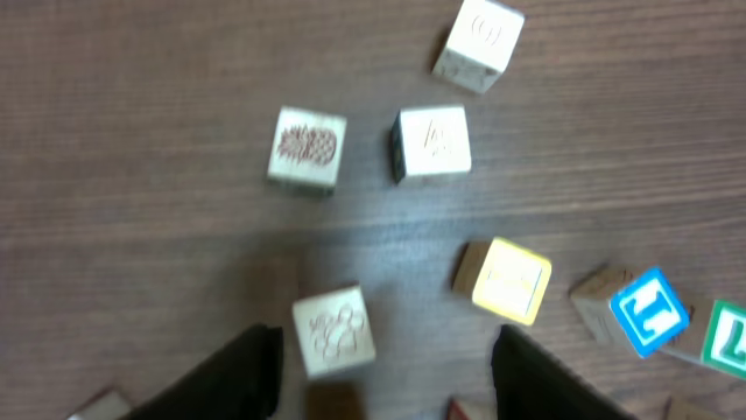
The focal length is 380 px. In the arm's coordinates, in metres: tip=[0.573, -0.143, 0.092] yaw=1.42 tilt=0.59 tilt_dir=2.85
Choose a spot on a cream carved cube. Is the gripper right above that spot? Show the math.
Cream carved cube: pixel (428, 132)
Where the gripper would land: (356, 309)
Gap right in the image ≈ 0.031 m
Gap up in the image ≈ 0.077 m
Image right, in the arm's axes = (cos(yaw), sin(yaw)) = (cos(1.42), sin(1.42)) = (0.150, 0.989)
Image up, in the arm's axes = (-sin(yaw), cos(yaw)) = (-0.989, 0.150)
Move = gap right × image right + gap up × image up = 0.031 × (0.150, 0.989) + 0.077 × (-0.989, 0.150) = (-0.072, 0.042) m
Goal = tip + move = (0.573, -0.143) + (-0.072, 0.042) = (0.501, -0.101) m
Length of the move = √((-0.072)² + 0.042²) = 0.083 m
Lined up (within 0.02 m)? 0.083 ≥ 0.02, so no
